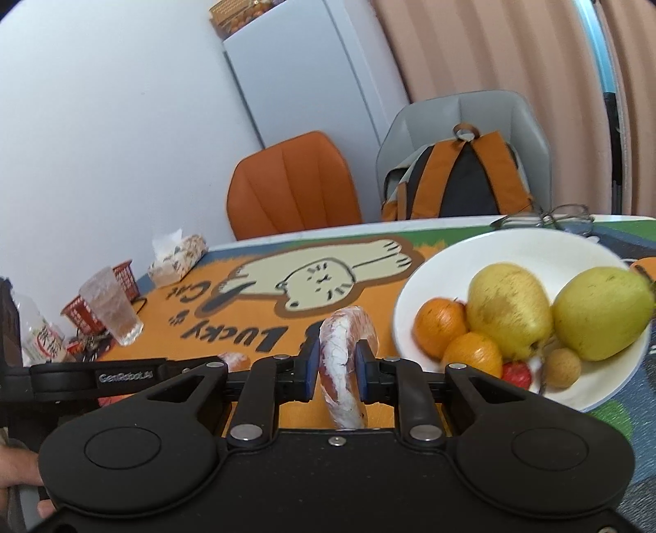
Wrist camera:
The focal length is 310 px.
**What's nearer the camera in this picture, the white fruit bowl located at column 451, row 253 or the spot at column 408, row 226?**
The white fruit bowl located at column 451, row 253 is in front.

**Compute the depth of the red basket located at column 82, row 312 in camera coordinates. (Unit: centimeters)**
The camera is 47.2 centimeters from the red basket located at column 82, row 312.

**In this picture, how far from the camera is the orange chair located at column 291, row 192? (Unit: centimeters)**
I'd estimate 108.8 centimeters.

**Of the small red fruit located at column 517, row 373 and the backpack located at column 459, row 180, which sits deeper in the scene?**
The backpack sits farther back.

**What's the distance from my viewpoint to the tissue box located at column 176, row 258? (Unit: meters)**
That's 0.591 meters.

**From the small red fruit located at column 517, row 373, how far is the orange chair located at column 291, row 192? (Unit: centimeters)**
Straight line: 103.4 centimeters.

